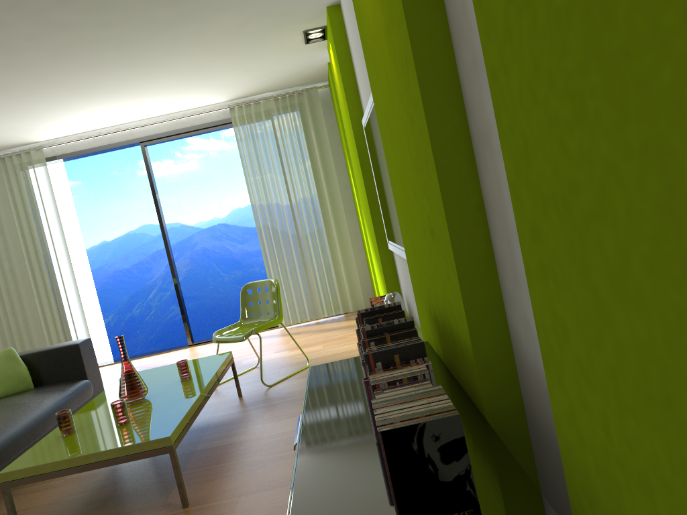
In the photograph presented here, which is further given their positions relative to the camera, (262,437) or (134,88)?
(134,88)

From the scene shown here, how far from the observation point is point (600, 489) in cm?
81

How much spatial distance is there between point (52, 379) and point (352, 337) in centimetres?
254

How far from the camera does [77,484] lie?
132 inches

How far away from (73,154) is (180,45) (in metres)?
3.01

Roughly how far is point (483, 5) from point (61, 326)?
22.8ft

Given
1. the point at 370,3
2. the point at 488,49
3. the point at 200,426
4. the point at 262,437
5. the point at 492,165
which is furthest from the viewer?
the point at 200,426

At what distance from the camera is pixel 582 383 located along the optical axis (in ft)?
2.59

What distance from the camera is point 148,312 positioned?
501 inches

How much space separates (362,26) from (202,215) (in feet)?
36.2

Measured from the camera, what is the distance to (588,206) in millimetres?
656

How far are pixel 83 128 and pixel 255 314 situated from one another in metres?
3.10

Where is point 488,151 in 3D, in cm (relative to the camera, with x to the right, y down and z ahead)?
(33, -24, 136)

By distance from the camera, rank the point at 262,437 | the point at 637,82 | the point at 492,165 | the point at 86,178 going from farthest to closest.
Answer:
the point at 86,178, the point at 262,437, the point at 492,165, the point at 637,82

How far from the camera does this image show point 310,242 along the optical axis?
6760mm

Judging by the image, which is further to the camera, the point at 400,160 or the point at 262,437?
the point at 262,437

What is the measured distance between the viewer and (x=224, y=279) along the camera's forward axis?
1307 centimetres

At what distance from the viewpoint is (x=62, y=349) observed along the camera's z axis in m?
4.58

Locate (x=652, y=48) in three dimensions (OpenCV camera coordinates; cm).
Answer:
(25, -17, 47)

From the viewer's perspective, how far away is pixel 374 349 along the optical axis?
171 cm

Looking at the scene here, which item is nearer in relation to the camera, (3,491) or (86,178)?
(3,491)

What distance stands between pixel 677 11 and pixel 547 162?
319mm

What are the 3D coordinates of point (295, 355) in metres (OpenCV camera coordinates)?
(-0.43, 0.88, 5.38)
